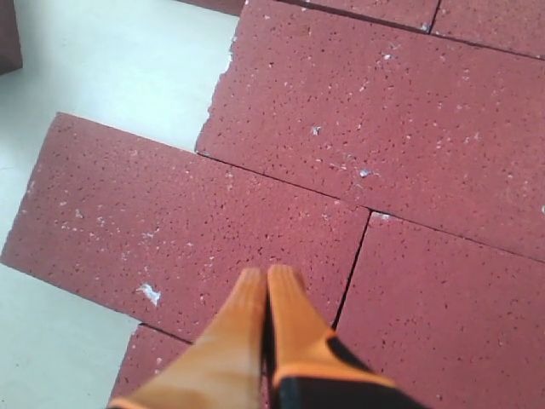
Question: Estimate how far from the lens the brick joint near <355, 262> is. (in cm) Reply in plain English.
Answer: Looks like 26.4 cm.

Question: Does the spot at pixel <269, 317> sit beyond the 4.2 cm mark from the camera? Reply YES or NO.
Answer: YES

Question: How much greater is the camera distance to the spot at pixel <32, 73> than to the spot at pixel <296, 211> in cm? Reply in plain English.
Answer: It's 10.1 cm deeper.

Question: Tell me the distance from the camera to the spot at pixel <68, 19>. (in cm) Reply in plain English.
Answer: 37.6 cm.

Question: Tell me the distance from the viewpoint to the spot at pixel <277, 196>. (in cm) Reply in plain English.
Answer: About 27.8 cm.

